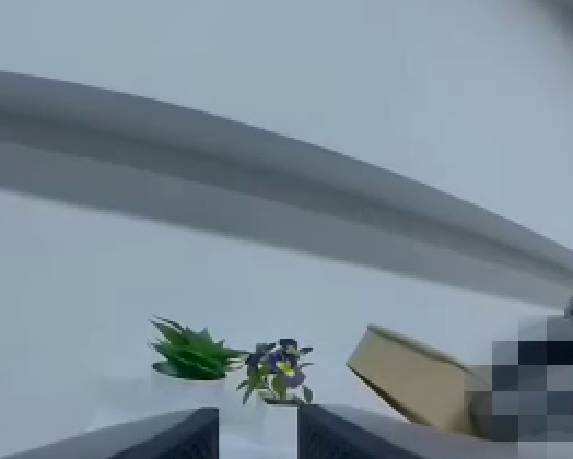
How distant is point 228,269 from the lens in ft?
2.12

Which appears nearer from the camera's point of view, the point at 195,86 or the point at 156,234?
the point at 195,86

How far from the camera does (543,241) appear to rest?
89.0cm

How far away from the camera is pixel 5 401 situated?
0.43 meters

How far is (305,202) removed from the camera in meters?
0.75

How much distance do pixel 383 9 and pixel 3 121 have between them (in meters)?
0.92

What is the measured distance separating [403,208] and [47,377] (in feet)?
2.87

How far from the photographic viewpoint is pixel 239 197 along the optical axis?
2.250 feet

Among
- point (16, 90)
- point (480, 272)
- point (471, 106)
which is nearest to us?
point (16, 90)

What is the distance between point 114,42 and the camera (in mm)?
477

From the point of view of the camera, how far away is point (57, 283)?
515 mm

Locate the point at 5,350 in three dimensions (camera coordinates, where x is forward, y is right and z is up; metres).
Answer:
(0.450, -0.504, -0.215)

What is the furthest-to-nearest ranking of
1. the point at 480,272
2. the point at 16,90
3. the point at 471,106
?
the point at 480,272
the point at 471,106
the point at 16,90

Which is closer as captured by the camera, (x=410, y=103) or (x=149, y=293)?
(x=149, y=293)

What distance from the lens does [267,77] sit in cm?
57.3

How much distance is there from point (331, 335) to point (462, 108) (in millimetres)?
660

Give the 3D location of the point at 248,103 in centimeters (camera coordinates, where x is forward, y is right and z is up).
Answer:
(54.6, -6.3, 21.7)

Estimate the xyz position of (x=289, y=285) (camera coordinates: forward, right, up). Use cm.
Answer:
(69.4, 0.8, -11.9)

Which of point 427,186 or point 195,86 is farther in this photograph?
point 427,186

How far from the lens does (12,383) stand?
0.44 m

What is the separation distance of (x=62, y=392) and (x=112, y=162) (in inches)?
17.73

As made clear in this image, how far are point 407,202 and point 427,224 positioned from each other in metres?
0.15

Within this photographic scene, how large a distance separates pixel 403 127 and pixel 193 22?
467mm
